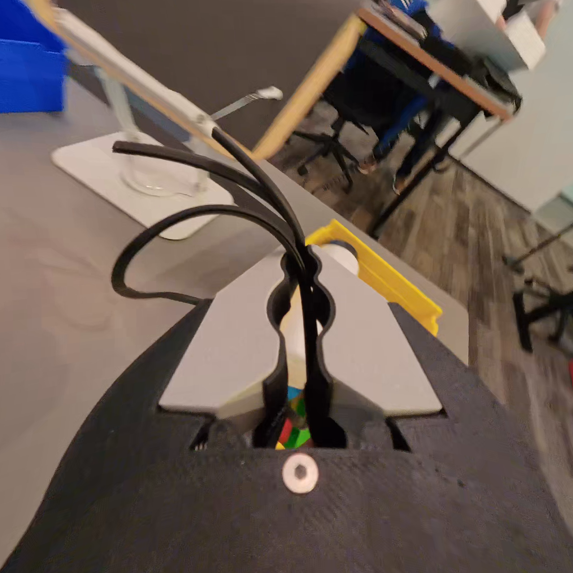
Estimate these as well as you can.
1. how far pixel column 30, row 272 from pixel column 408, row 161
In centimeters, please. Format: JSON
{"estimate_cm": 257.5}
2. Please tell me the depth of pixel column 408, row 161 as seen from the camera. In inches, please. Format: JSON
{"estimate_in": 91.1}
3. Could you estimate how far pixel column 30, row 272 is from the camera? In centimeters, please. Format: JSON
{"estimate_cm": 33.0}
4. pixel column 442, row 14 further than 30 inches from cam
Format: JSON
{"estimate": true}
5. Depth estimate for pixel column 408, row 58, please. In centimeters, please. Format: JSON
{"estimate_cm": 132.8}
